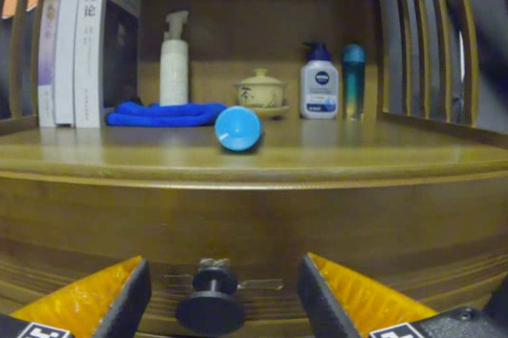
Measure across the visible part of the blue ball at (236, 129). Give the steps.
Actual span ≈ 3.4 cm
Edges: (214, 129), (262, 129)
Span in the image = 262 - 214 = 48 px
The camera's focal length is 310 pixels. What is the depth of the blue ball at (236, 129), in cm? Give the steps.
Distance from the camera = focal length × actual span / span in the image = 310 × 3.4 / 48 = 22.0 cm
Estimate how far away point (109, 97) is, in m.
0.402
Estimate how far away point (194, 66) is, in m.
0.511
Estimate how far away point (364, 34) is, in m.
0.486
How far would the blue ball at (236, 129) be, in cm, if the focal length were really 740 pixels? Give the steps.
Distance from the camera = focal length × actual span / span in the image = 740 × 3.4 / 48 = 52.4 cm
